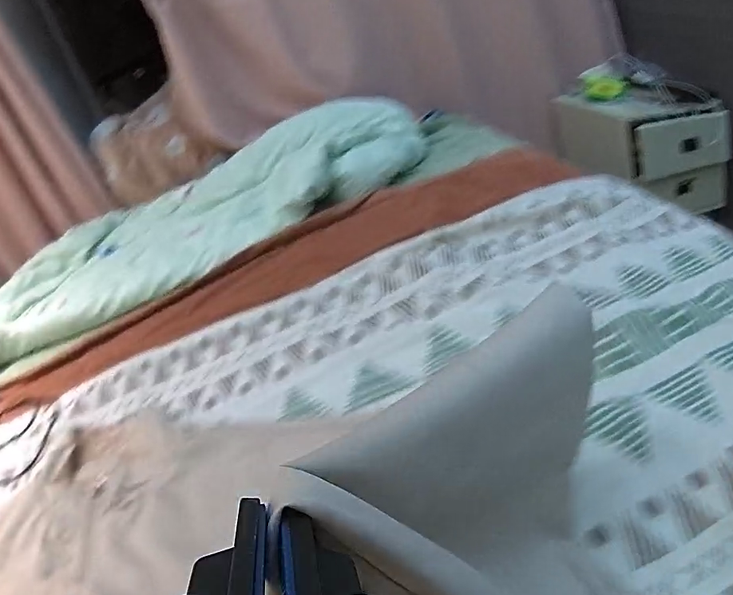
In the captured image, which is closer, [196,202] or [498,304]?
[498,304]

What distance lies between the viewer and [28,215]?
48.93 inches

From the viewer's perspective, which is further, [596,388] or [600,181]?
[600,181]

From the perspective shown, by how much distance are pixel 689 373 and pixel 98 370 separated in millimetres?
757

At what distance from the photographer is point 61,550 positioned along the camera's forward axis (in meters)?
0.365

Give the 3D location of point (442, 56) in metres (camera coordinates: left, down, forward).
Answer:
(-0.244, -0.695, 1.292)

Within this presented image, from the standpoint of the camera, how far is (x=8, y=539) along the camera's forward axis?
1.277 feet

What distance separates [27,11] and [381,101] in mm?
1218

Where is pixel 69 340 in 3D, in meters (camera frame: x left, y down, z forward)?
(0.572, 0.067, 0.835)

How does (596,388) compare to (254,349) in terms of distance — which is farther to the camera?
(254,349)

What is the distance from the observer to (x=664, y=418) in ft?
1.109

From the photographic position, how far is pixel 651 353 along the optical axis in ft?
1.314

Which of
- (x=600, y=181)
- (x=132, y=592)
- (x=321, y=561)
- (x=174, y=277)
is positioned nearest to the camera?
(x=321, y=561)

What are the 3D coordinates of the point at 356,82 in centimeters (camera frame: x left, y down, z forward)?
(0.4, -58.6, 125.6)

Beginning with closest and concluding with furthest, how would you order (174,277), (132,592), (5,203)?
1. (132,592)
2. (174,277)
3. (5,203)

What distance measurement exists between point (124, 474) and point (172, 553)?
135 mm

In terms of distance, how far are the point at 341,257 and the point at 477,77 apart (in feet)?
3.041

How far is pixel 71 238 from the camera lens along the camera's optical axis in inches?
43.78

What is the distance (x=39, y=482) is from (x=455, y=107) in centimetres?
135.2

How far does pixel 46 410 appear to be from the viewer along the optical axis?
0.621 m

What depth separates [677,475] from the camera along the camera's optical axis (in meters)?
0.291

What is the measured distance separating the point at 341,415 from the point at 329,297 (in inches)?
8.36

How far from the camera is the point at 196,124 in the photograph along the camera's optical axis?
1201 millimetres
